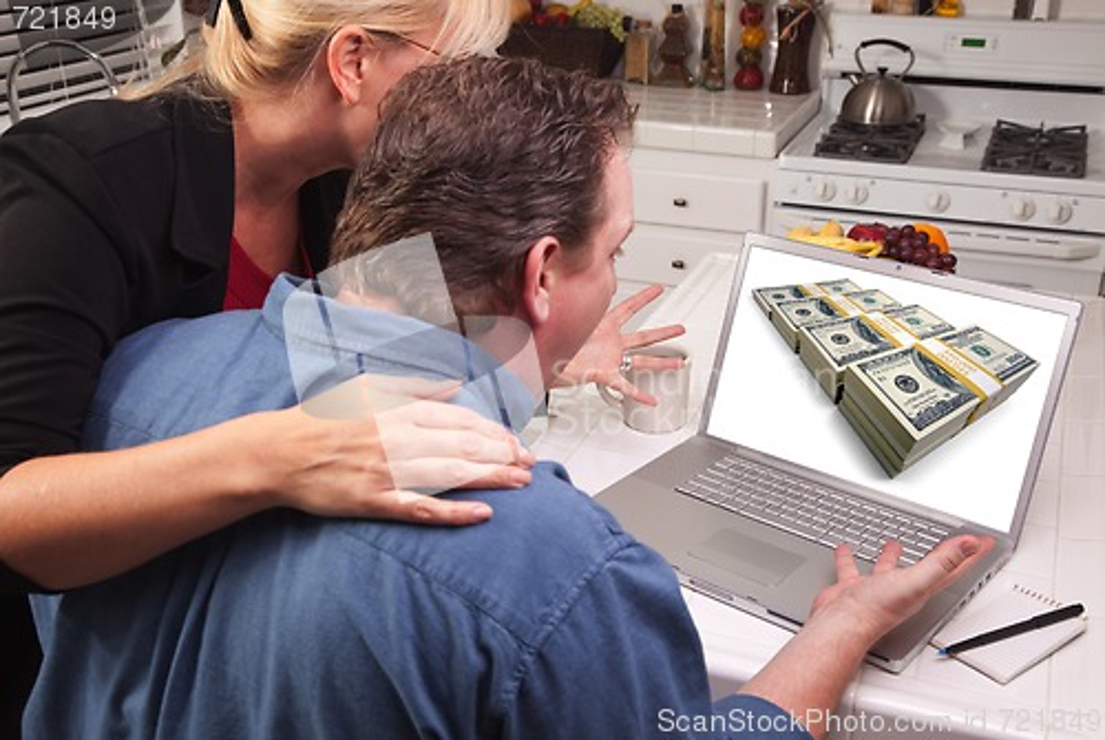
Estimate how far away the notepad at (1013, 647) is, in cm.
104.7
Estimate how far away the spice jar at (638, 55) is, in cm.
370.9
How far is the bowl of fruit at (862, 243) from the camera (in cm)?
166.7
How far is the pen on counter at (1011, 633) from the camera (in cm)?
105.0
